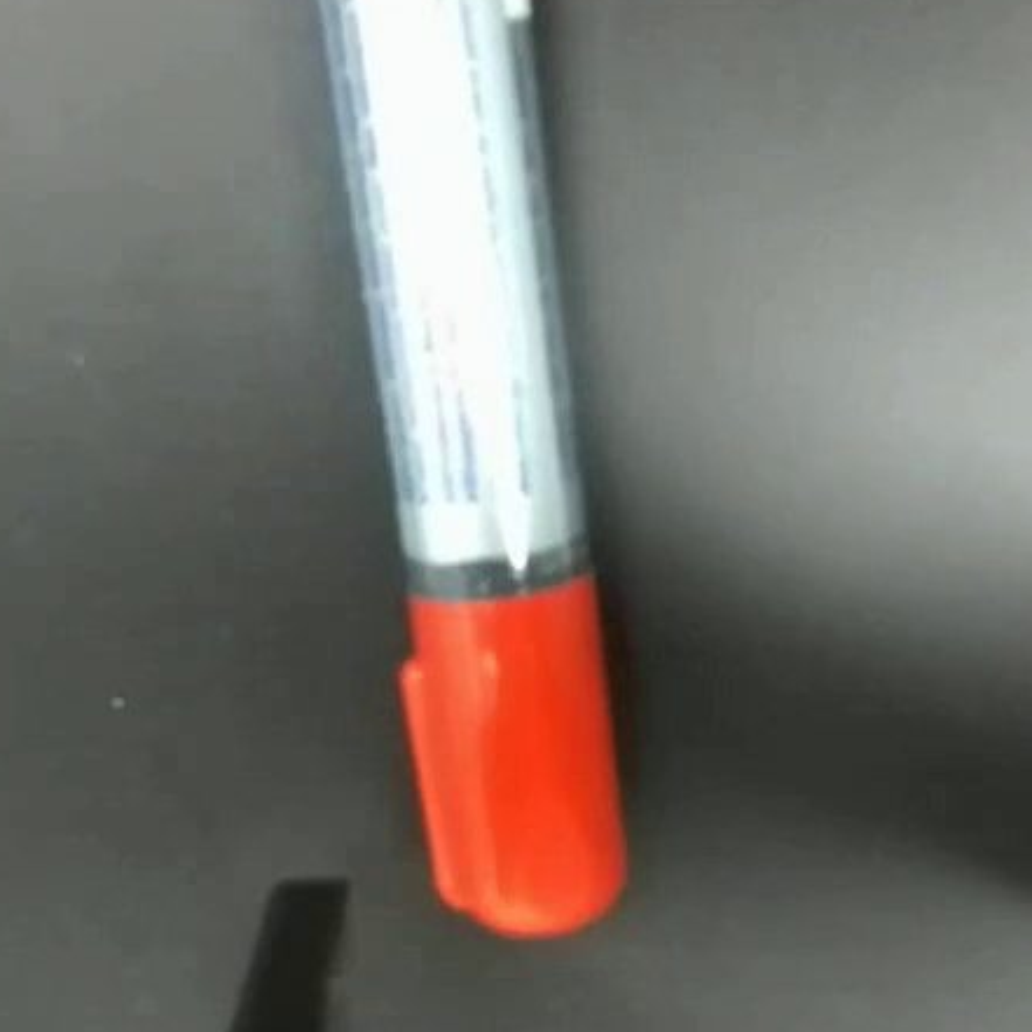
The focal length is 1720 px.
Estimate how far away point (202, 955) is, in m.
0.191
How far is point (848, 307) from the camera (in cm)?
16.7
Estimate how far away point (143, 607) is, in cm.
17.8
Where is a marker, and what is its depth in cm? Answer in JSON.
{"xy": [501, 714], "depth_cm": 16.5}
